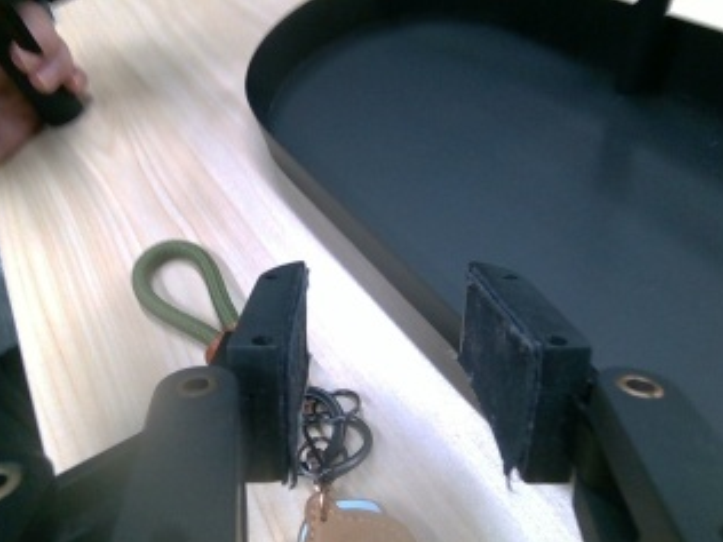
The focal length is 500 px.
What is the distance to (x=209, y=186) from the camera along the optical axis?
0.780ft

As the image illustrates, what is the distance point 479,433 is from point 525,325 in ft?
0.28

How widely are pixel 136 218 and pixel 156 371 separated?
0.09 m

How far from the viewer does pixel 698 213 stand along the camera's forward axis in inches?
7.15

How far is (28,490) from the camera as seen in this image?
5.3 cm

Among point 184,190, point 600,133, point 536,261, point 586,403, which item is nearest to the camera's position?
point 586,403

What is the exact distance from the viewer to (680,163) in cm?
19.6

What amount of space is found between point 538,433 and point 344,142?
7.42 inches

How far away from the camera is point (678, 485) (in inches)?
2.04

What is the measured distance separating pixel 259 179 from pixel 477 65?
125 millimetres

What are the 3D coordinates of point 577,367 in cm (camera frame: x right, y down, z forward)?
(3.1, 1.4, 7.1)

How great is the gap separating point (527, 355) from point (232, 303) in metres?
0.14

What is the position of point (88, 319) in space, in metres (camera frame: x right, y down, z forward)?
(-0.115, 0.020, 0.204)

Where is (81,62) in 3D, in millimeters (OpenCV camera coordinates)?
(-194, -144, 334)

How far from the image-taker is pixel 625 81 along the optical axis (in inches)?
8.60

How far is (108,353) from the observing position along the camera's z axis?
0.628 feet

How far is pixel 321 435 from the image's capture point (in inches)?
6.21

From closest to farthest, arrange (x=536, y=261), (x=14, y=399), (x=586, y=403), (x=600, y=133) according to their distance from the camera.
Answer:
1. (x=586, y=403)
2. (x=536, y=261)
3. (x=600, y=133)
4. (x=14, y=399)

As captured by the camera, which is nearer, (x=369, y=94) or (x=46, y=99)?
(x=369, y=94)

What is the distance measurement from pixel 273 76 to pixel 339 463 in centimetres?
20.1

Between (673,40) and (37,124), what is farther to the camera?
(37,124)

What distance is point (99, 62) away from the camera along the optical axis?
329 millimetres

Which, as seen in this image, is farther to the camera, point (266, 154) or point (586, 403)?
point (266, 154)
